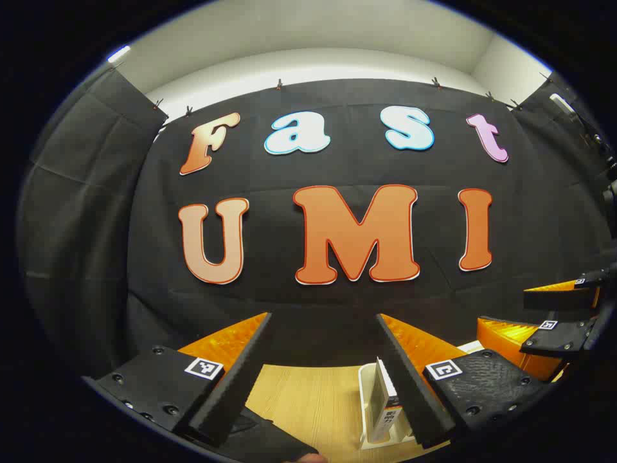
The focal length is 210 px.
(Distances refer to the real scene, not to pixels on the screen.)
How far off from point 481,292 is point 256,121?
1046mm

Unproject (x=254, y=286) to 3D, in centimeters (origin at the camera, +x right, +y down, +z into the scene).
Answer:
(-16.5, 18.9, 59.2)

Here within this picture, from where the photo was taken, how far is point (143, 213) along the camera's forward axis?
2.166 feet

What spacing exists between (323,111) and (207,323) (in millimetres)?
960

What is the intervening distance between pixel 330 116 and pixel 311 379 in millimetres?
999

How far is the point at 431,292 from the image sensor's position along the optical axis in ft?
1.760

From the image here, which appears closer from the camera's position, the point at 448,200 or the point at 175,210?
the point at 448,200

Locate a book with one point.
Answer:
(387, 405)

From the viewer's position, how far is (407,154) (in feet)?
1.813

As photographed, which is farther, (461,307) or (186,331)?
(186,331)

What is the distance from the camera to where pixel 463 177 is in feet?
1.647

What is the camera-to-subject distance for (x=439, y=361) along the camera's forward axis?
0.064 metres

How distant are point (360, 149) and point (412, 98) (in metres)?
0.373

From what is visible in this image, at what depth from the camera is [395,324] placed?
118mm

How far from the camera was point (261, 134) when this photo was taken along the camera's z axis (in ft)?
2.030

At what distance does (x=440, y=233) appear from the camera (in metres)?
0.525

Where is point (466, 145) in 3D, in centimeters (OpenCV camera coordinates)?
(54.9, -34.9, 50.1)
